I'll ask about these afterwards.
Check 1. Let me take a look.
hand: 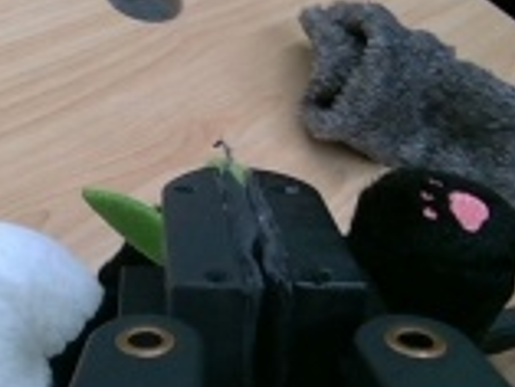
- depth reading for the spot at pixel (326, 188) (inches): 15.1
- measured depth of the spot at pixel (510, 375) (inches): 13.6
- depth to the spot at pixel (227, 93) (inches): 16.0
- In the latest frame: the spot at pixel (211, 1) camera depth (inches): 17.9
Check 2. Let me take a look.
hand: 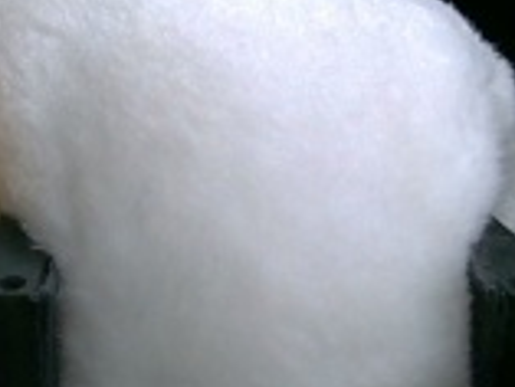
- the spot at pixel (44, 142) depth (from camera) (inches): 3.1
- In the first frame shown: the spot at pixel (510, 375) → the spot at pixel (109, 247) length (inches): 7.7
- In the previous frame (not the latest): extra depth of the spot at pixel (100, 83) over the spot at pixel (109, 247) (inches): 2.4
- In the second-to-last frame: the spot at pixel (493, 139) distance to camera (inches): 15.7
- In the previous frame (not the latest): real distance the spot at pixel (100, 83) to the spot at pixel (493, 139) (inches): 8.4
